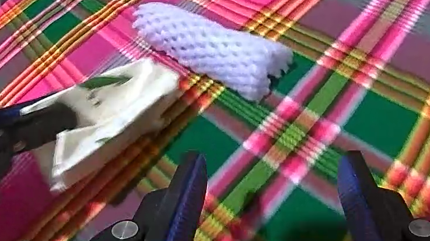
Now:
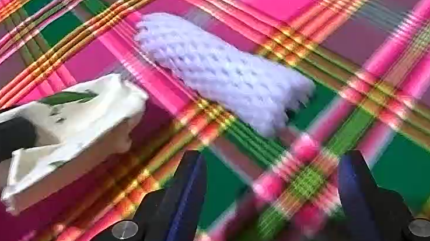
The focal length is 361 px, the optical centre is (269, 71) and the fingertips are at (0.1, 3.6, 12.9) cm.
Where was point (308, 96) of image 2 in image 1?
[288, 63]
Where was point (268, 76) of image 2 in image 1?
[251, 45]
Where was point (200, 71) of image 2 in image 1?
[192, 47]
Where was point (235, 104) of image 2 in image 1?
[223, 73]
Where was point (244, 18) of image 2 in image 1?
[229, 5]
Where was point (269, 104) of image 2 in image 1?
[253, 69]
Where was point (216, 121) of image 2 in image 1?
[207, 93]
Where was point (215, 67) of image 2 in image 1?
[204, 42]
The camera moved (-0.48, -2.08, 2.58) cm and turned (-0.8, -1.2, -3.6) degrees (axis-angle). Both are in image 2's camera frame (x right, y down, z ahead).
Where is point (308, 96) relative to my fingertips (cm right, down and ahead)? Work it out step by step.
In image 1: (288, 63)
Lens distortion: small
Without the rotation = (288, 63) rotated by (0.8, 1.2, 3.6) degrees = (296, 59)
Disparity in y = 59 - 96 = -37 px
Pixels from centre = 59 - 71 = -12 px
Depth = (focal length · move down - pixels from centre · move ahead) / disparity = (361 · (-2.08) - (-12) · 2.58) / (-37) = (-750.88 - (-30.96)) / (-37) = -719.92 / (-37) = 19.5 cm
Right of the camera = (x - centre x) · depth / focal length = (308 - 269) · 19.5 / 361 = 2.1 cm
Down from the camera = (y - centre y) · depth / focal length = (96 - 71) · 19.5 / 361 = 1.4 cm
From the fingertips = (right, down, depth) - fingertips = (2.1, 1.4, 19.5) - (0.1, 3.6, 12.9) = (2.0, -2.2, 6.6) cm
Between the fingers? no
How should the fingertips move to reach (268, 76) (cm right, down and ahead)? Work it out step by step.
In image 1: (251, 45)
Lens distortion: small
Without the rotation = (251, 45) rotated by (0.8, 1.2, 3.6) degrees = (260, 39)
Disparity in y = 39 - 76 = -37 px
Pixels from centre = 39 - 71 = -32 px
Depth = (focal length · move down - pixels from centre · move ahead) / disparity = (361 · (-2.08) - (-32) · 2.58) / (-37) = (-750.88 - (-82.56)) / (-37) = -668.32 / (-37) = 18.1 cm
Right of the camera = (x - centre x) · depth / focal length = (268 - 269) · 18.1 / 361 = -0.1 cm
Down from the camera = (y - centre y) · depth / focal length = (76 - 71) · 18.1 / 361 = 0.3 cm
From the fingertips = (right, down, depth) - fingertips = (-0.1, 0.3, 18.1) - (0.1, 3.6, 12.9) = (-0.2, -3.3, 5.2) cm
Between the fingers? no
